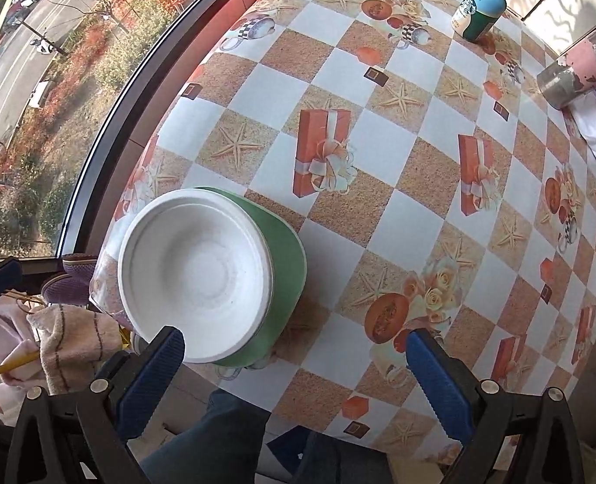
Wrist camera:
The camera's distance to the spot at pixel 453,250 comes out to 211mm.
How much farther the spot at pixel 105,170 is than the spot at pixel 347,365 from the camera: 414mm.
Along the camera's viewing axis, the spot at pixel 115,253 is 202mm out.
The spot at pixel 465,225 lies at roughly 212mm from the camera.
The z-distance from the camera to the spot at pixel 308,79 is 209mm.
The depth of the spot at pixel 265,466 is 726mm.
